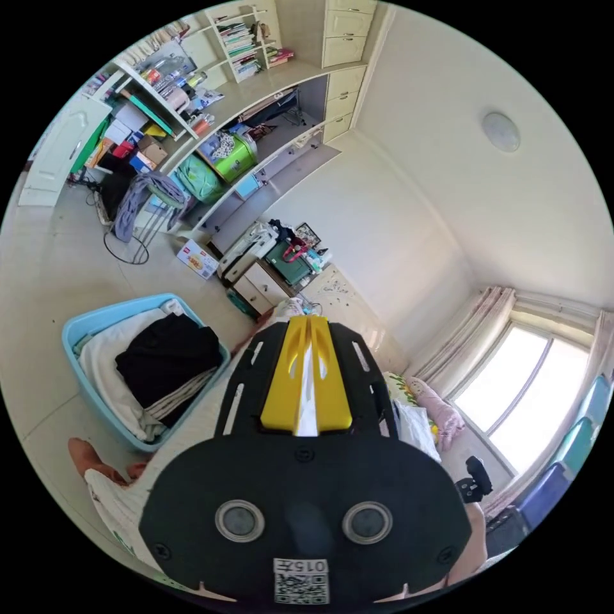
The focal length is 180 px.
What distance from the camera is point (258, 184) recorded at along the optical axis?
6.047 ft

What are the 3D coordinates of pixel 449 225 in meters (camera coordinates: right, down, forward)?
(2.014, -1.243, 1.908)

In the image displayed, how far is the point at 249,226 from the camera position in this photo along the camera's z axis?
1.998 meters

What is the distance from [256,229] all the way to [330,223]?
3.102 feet

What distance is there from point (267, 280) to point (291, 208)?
1.059 meters

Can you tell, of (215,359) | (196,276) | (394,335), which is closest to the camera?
(215,359)

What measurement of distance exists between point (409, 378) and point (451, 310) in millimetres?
1401

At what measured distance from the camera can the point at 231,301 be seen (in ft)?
5.243

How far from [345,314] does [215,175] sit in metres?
2.062

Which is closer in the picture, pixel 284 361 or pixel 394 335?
pixel 284 361

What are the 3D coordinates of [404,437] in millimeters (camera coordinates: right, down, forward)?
(391, 509, 566)

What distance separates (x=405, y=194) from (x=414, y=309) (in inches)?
62.69

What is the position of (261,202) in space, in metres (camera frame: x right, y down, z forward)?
(-0.588, -1.371, 1.947)

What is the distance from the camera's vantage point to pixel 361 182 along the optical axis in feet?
6.204

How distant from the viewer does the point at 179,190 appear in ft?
2.475

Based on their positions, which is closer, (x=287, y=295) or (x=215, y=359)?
(x=215, y=359)

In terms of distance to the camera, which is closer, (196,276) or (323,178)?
(196,276)

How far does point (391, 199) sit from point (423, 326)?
181.0 cm

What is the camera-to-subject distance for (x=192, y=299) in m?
1.128

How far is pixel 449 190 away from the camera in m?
1.780

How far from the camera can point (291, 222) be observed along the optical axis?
200.9 cm

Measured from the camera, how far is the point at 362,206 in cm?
195.9

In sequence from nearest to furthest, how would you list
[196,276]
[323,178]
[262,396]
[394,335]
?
[262,396] < [196,276] < [323,178] < [394,335]
